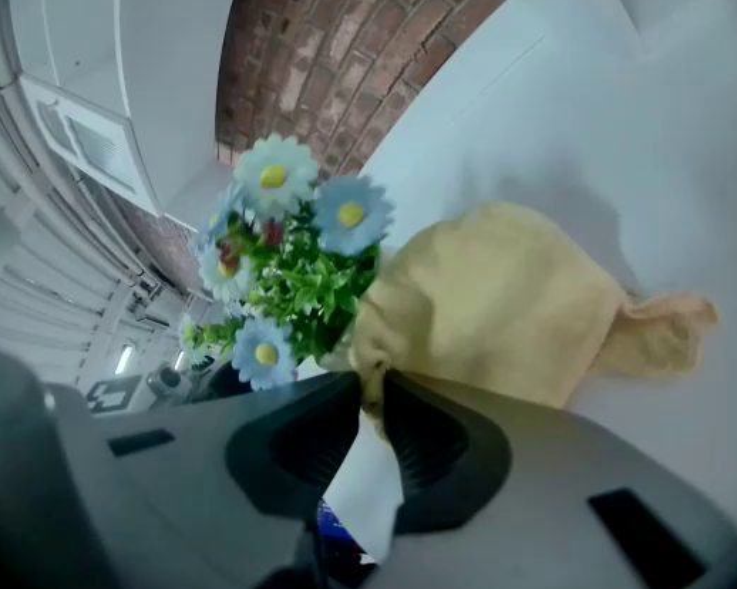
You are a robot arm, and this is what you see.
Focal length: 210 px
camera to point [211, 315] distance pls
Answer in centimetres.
212.0 cm
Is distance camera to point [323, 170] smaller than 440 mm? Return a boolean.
false
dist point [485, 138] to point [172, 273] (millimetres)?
3552 mm
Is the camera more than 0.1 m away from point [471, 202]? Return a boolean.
true
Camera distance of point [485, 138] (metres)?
0.232 m
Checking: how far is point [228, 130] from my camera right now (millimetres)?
474 mm
